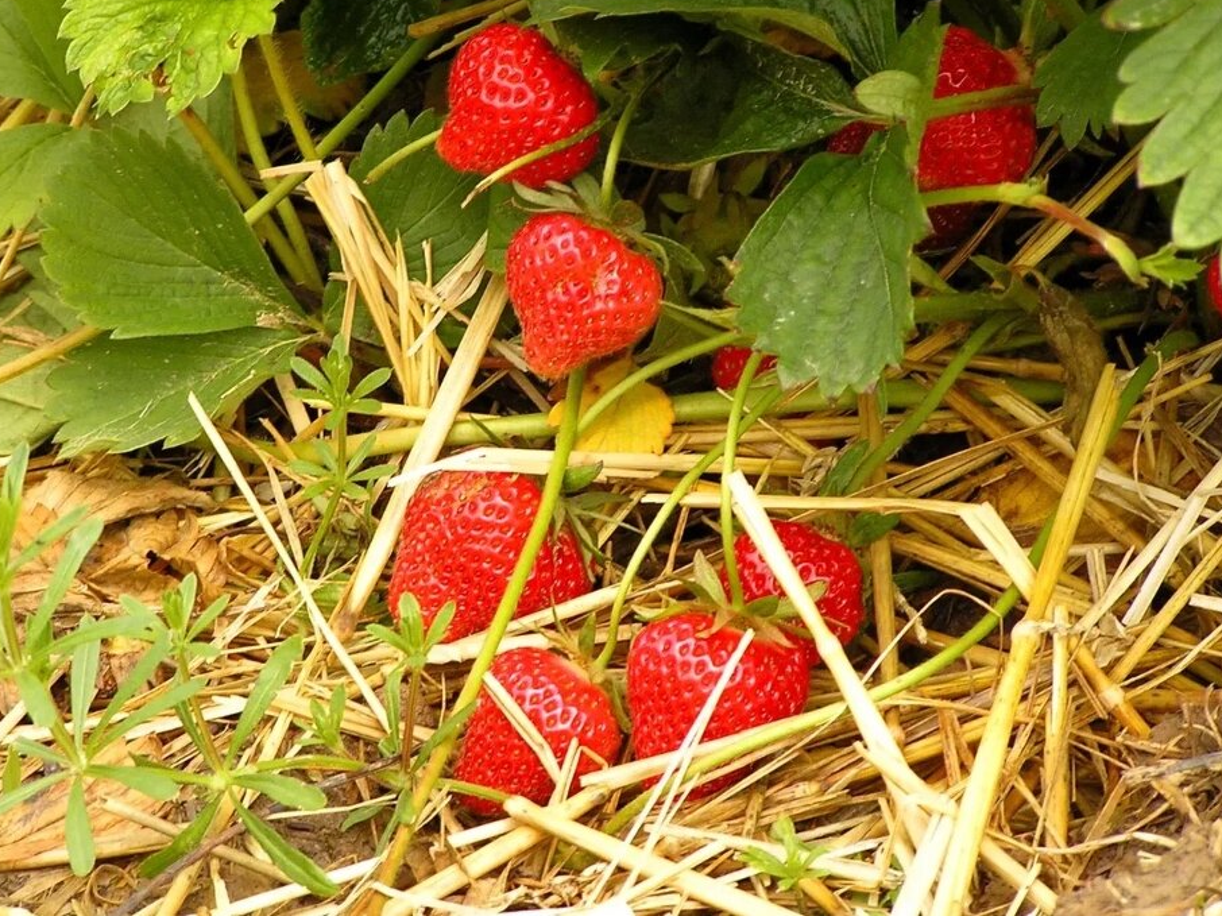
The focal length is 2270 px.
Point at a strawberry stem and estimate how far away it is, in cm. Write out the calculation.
Position in the image: (491, 637)
Opposite edges: (372, 912), (583, 366)
Span in the image = sqrt((583 - 372)^2 + (912 - 366)^2) = 585 px
Actual span: about 10.8 cm
Distance = focal length * actual span / span in the image = 2270 * 10.8 / 585 = 41.9 cm
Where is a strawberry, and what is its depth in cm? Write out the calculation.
Position in the image: (965, 134)
Opposite edges: (927, 247), (990, 46)
Span in the image = sqrt((990 - 927)^2 + (247 - 46)^2) = 211 px
Actual span: about 4.1 cm
Distance = focal length * actual span / span in the image = 2270 * 4.1 / 211 = 44.1 cm
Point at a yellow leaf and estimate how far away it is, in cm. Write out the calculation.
Position in the image: (623, 416)
Opposite edges: (556, 404), (675, 425)
Span in the image = sqrt((675 - 556)^2 + (425 - 404)^2) = 121 px
Actual span: about 2.4 cm
Distance = focal length * actual span / span in the image = 2270 * 2.4 / 121 = 45.0 cm
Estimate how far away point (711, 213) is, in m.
0.481
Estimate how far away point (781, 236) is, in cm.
42.0
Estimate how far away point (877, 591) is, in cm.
44.2
